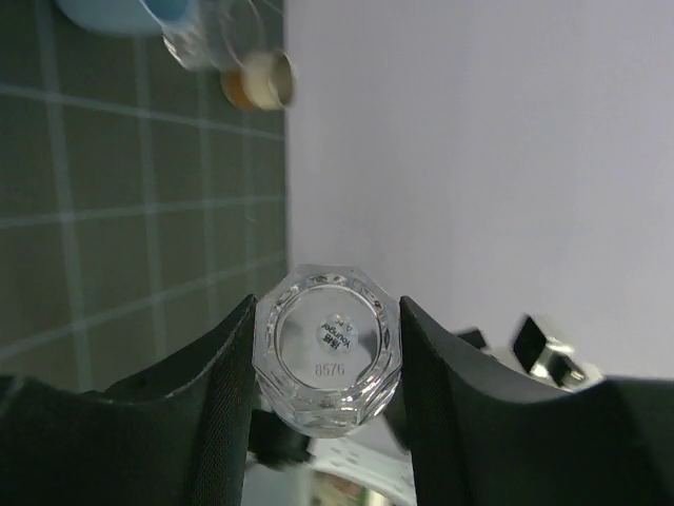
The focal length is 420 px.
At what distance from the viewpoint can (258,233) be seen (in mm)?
711

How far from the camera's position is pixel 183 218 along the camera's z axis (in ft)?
1.768

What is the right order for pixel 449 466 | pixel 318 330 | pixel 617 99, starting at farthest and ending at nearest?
pixel 617 99, pixel 318 330, pixel 449 466

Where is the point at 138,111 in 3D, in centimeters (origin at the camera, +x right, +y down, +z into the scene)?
(-22.4, -16.1, 45.9)

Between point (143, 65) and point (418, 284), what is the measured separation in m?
0.581

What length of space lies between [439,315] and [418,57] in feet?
1.567

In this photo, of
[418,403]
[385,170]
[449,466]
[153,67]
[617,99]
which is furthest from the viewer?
[385,170]

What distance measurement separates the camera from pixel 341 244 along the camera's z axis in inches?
33.50

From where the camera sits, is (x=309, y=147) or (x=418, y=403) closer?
(x=418, y=403)

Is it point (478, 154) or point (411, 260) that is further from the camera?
point (411, 260)

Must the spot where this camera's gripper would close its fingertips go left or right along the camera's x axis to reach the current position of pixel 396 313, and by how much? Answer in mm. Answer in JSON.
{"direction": "right", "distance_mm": 23}

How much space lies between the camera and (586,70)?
63.8 centimetres

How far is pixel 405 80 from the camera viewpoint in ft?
2.421

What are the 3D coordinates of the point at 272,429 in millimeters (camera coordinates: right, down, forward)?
(-93, 247, 583)

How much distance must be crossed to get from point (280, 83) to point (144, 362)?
0.411 meters

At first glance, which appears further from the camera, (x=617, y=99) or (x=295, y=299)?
(x=617, y=99)

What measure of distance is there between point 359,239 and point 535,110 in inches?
15.13

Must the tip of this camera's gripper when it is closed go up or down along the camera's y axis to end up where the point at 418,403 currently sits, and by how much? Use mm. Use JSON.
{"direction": "down", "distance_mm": 17}

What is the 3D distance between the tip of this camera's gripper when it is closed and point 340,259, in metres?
0.710

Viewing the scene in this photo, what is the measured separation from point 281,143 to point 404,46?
27.8 cm

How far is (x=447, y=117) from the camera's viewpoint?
726mm

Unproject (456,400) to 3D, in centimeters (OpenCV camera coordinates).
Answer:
(2.0, 2.5, 7.1)

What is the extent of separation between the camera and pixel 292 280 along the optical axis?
0.141 meters

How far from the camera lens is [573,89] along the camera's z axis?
2.127 ft

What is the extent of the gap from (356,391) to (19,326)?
0.361 m

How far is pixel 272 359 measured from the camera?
0.134 meters

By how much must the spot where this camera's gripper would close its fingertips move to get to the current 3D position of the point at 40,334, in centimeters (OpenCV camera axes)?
(-26.9, 5.4, 22.5)
